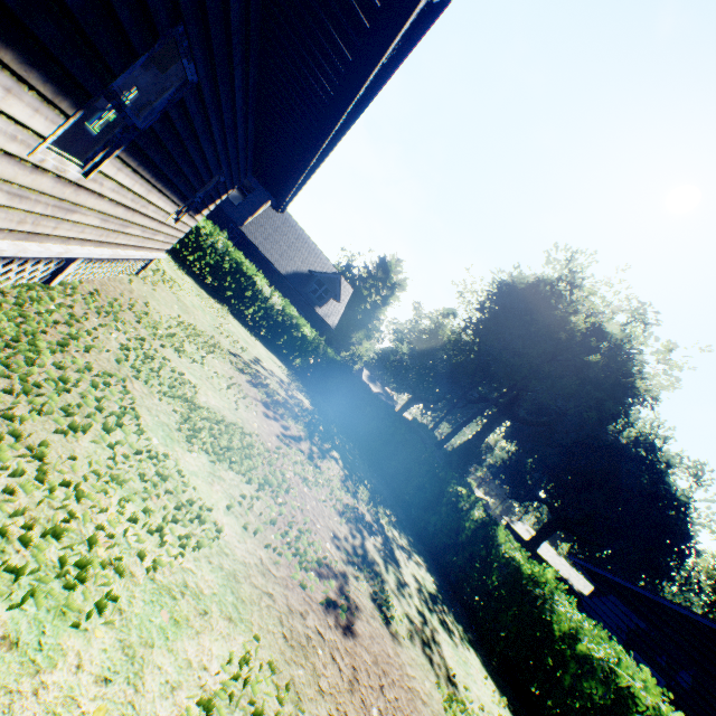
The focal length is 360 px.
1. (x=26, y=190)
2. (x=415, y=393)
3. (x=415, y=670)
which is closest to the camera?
(x=26, y=190)

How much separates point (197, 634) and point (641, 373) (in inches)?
1878

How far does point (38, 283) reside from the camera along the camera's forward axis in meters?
5.09

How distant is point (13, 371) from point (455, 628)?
9316 mm

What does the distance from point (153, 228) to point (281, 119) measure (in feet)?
11.7

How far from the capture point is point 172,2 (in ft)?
8.50

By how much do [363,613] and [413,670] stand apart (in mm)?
1004

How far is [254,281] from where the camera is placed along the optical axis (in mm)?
18562

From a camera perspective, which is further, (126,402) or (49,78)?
(126,402)

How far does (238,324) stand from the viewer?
16.5 meters

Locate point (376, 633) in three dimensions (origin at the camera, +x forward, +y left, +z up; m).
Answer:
(5.16, -0.27, -3.97)

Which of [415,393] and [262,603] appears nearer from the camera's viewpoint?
[262,603]

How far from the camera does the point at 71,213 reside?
402 cm

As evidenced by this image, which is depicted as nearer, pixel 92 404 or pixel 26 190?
pixel 26 190

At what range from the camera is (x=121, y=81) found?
2.85 meters

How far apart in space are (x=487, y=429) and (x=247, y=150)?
47.2 meters

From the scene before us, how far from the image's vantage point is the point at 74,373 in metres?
4.33

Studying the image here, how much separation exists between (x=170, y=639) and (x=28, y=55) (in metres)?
4.03

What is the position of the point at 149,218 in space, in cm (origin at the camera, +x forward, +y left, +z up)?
(641, 374, 249)

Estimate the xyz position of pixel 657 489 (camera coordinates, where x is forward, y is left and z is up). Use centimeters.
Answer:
(3744, -3130, -1375)

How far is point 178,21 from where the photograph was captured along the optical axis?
9.18 feet

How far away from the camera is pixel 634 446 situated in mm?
39656

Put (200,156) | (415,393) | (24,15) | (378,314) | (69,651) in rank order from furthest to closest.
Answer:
(415,393)
(378,314)
(200,156)
(69,651)
(24,15)
